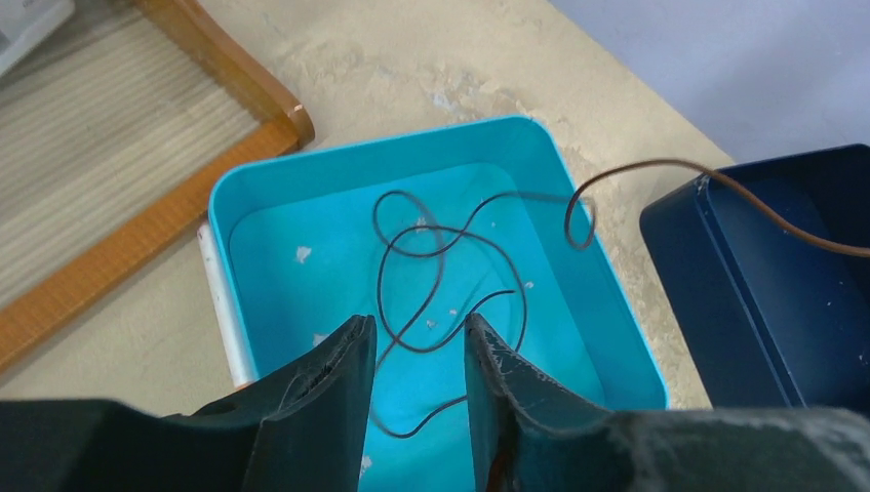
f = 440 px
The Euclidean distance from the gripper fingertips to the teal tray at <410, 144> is 0.12m.
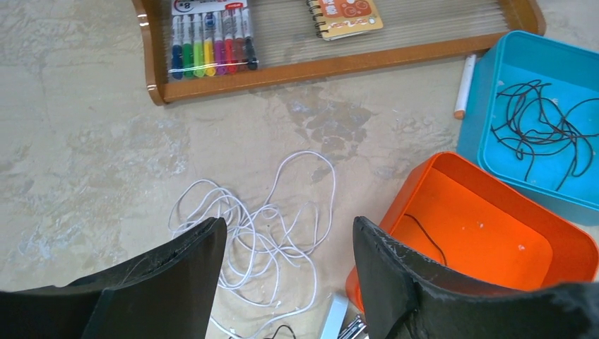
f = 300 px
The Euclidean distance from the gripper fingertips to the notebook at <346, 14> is 0.33m.
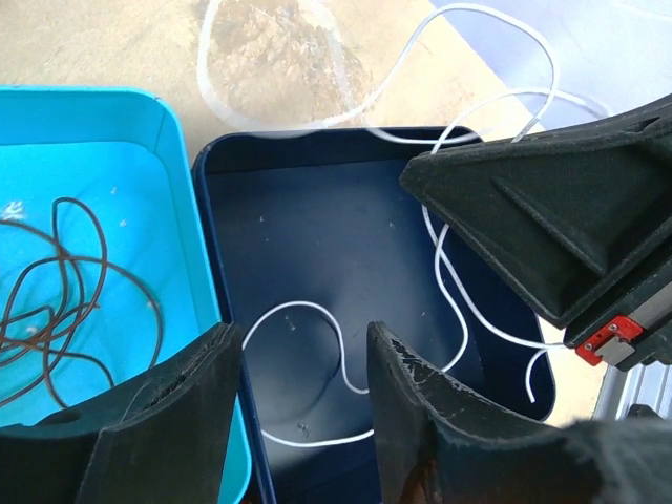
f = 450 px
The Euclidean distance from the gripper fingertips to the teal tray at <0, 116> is 0.16m.
